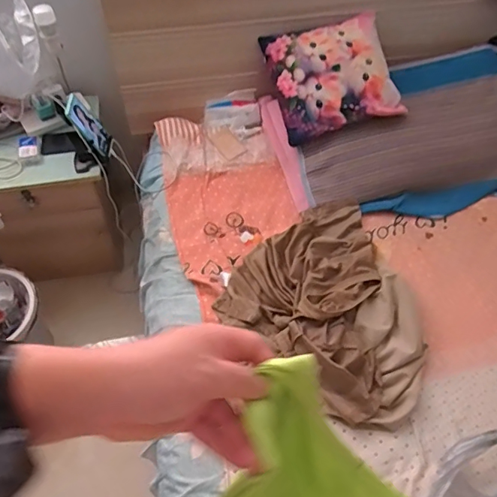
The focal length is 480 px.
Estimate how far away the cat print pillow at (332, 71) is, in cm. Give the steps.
Opposite edges: (276, 89), (385, 58)
Physical size across the view: about 32.3 cm
Size in pixels = sqrt((385 - 276)^2 + (89 - 58)^2) = 113 px
Distance from the camera = focal length * physical size / size in pixels = 480 * 32.3 / 113 = 137.2 cm
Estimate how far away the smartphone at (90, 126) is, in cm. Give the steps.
Opposite edges: (66, 99), (109, 151)
Physical size across the view: about 18.4 cm
Size in pixels = sqrt((109 - 66)^2 + (151 - 99)^2) = 67 px
Distance from the camera = focal length * physical size / size in pixels = 480 * 18.4 / 67 = 131.8 cm
